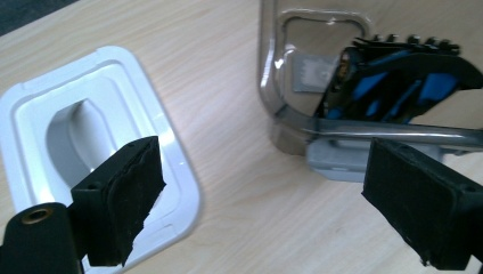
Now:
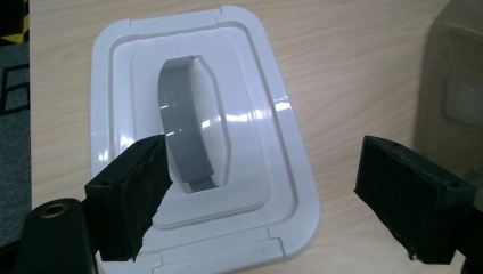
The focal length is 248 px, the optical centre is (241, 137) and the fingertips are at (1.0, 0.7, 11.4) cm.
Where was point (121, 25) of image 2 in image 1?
[15, 90]
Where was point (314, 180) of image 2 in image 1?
[193, 173]
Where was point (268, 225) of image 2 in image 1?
[162, 217]
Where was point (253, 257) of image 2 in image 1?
[155, 243]
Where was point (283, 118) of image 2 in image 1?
[161, 132]
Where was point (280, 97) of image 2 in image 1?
[157, 115]
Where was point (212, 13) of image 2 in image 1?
[91, 57]
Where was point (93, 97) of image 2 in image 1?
[6, 158]
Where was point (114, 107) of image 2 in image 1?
[27, 163]
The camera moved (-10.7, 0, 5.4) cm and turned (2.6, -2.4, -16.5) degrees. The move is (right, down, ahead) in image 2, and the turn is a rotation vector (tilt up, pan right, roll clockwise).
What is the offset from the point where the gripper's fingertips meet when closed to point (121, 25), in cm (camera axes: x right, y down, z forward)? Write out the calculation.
In image 1: (15, 90)
Lens distortion: small
Without the rotation = (15, 90) rotated by (-2.6, 2.4, 16.5) degrees = (56, 45)
Parallax in x = 56 − 121 = -65 px
Pixels from centre = 56 − 241 = -185 px
Depth = (focal length × move right − pixels from centre × move ahead) / parallax = (248 × (-10.7) − (-185) × 5.4) / (-65) = (-2653.6 − (-999)) / (-65) = -1654.6 / (-65) = 25.5 cm
Right of the camera = (x − centre x) × depth / focal length = (121 − 241) × 25.5 / 248 = -12.3 cm
Down from the camera = (y − centre y) × depth / focal length = (25 − 137) × 25.5 / 248 = -11.5 cm
From the fingertips = (right, down, depth) − fingertips = (-12.3, -11.5, 25.5) − (1.0, 0.7, 11.4) = (-13.3, -12.2, 14.1) cm
Would closing now pinch that exact spot? no
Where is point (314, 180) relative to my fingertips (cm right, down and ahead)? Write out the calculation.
In image 1: (193, 173)
Lens distortion: small
Without the rotation = (193, 173) rotated by (-2.6, 2.4, 16.5) degrees = (193, 170)
Parallax in x = 193 − 314 = -121 px
Pixels from centre = 193 − 241 = -48 px
Depth = (focal length × move right − pixels from centre × move ahead) / parallax = (248 × (-10.7) − (-48) × 5.4) / (-121) = (-2653.6 − (-259.2)) / (-121) = -2394.4 / (-121) = 19.8 cm
Right of the camera = (x − centre x) × depth / focal length = (314 − 241) × 19.8 / 248 = 5.8 cm
Down from the camera = (y − centre y) × depth / focal length = (180 − 137) × 19.8 / 248 = 3.4 cm
From the fingertips = (right, down, depth) − fingertips = (5.8, 3.4, 19.8) − (1.0, 0.7, 11.4) = (4.8, 2.7, 8.4) cm
Would closing now pinch that exact spot? no
